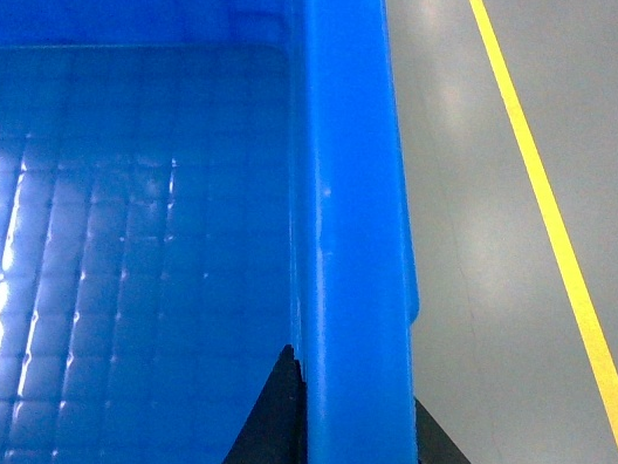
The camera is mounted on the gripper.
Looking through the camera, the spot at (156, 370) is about 0.222 m away.
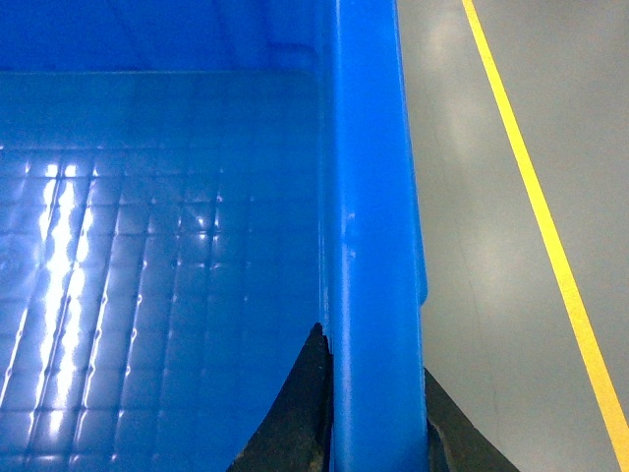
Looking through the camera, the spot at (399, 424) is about 0.065 m away.
